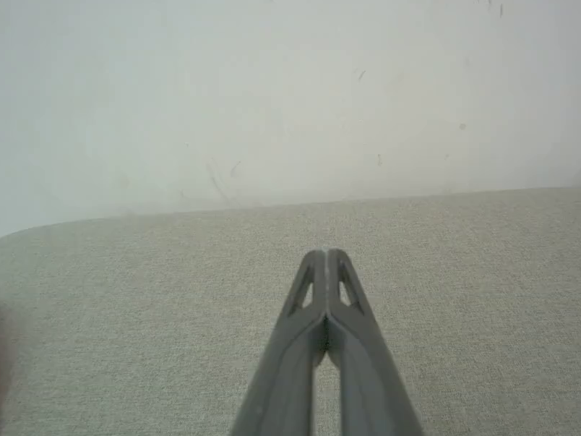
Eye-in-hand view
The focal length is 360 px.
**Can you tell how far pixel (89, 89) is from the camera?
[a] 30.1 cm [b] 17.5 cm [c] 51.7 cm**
c

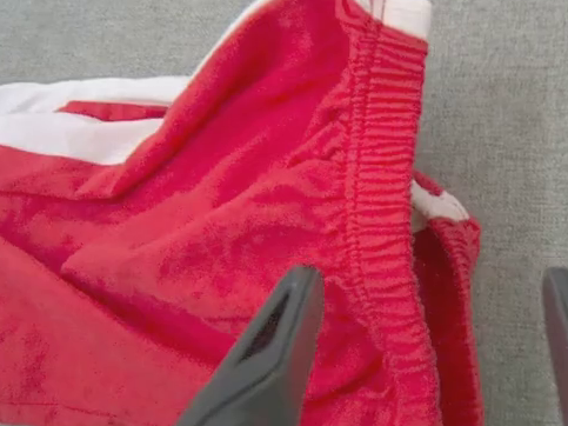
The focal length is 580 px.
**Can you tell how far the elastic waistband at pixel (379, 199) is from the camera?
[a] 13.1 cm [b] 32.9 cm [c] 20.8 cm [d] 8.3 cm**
a

